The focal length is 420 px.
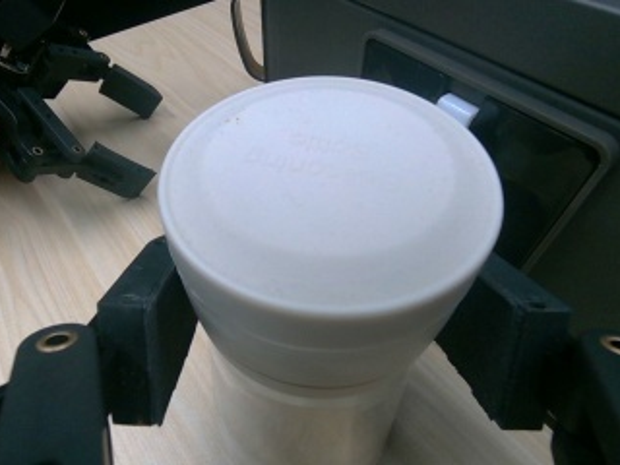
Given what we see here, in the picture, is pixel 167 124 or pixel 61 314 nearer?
pixel 61 314

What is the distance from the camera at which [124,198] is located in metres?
0.22

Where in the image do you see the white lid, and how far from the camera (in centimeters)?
(330,183), 5.9 centimeters

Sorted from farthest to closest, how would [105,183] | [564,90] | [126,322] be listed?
[105,183] → [564,90] → [126,322]

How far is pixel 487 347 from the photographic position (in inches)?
2.94

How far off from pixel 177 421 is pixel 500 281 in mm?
122

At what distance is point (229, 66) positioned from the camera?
0.33 metres

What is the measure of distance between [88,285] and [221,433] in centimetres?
9.4

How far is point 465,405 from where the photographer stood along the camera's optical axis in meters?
0.15

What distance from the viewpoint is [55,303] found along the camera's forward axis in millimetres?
178

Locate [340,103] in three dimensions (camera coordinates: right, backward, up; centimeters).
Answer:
(0.5, -7.1, 2.2)

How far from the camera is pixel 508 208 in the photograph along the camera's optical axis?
0.12 m

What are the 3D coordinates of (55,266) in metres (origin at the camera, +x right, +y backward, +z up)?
(-0.122, -0.192, -0.016)

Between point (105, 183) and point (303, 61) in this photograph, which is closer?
point (303, 61)

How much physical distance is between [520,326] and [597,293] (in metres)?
0.06

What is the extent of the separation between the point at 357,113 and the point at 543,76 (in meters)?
0.06

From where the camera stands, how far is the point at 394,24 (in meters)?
0.13

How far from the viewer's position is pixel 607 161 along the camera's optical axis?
0.09 metres
